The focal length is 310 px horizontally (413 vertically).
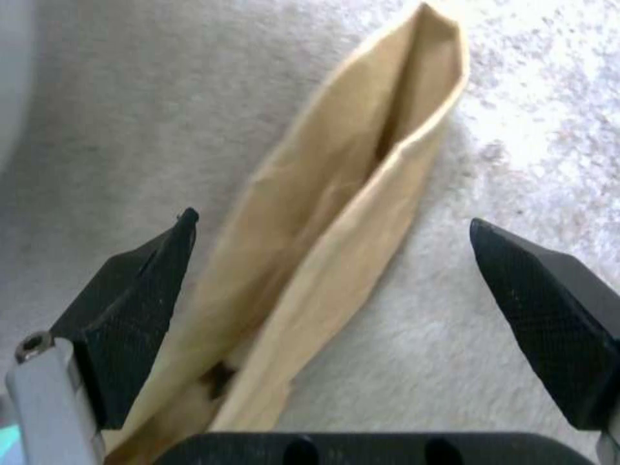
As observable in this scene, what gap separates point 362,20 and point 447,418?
0.615ft

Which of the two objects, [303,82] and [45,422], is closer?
[45,422]

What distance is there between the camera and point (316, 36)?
209 mm

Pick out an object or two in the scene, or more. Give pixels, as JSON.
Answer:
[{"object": "brown paper bag", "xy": [336, 245]}]

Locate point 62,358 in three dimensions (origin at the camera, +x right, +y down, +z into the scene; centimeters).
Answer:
(-5.2, 2.0, 6.5)

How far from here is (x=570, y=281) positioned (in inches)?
3.26

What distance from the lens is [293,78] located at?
0.680ft

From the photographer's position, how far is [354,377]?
174mm

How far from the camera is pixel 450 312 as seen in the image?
17.0cm

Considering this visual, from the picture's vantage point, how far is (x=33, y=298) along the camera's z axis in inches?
8.67

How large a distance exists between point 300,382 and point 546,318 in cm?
12.5

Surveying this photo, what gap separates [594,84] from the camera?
171mm

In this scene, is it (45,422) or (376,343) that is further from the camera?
(376,343)

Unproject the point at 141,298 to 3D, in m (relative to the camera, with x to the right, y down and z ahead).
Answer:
(-0.047, 0.013, 0.087)

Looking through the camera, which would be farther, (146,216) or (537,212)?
(146,216)

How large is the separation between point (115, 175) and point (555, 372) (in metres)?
0.254

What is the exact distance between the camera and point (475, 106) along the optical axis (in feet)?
0.602
